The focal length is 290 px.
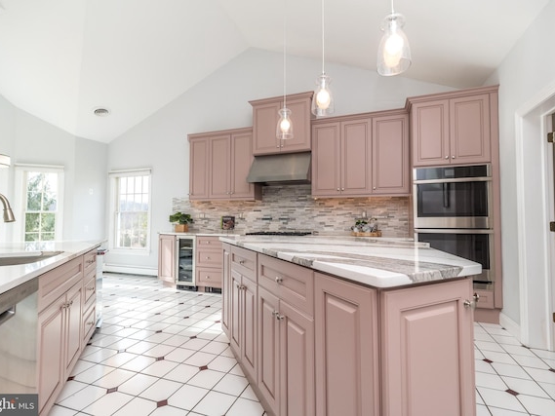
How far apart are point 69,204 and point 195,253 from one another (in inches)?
109

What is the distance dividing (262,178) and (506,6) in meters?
2.90

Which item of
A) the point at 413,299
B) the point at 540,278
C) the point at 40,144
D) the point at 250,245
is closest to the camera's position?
the point at 413,299

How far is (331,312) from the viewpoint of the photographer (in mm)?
1056

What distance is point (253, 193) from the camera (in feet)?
14.2

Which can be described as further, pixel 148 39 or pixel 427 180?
pixel 148 39

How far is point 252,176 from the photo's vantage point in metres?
4.07

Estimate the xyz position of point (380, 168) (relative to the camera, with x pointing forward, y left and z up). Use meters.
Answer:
(3.57, -1.30, 0.50)

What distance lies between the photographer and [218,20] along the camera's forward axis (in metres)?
4.04

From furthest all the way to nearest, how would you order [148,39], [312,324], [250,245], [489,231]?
[148,39]
[489,231]
[250,245]
[312,324]

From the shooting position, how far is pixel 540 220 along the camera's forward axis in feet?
7.63

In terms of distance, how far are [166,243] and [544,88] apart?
4.74 metres

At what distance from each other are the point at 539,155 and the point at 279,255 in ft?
8.19

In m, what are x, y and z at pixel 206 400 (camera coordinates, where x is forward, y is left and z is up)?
(1.74, 0.43, -1.17)

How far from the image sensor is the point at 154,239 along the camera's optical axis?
5383 millimetres

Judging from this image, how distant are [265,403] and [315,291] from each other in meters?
0.92

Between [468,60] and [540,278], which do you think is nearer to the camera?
[540,278]

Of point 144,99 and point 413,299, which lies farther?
point 144,99

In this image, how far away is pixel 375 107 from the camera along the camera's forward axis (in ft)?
13.3

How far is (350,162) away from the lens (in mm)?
3722

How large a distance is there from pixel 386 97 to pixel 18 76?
5.23 metres

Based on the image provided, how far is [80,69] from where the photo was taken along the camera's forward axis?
4.08 m

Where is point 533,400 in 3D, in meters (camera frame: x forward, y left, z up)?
(1.68, -1.53, -1.15)
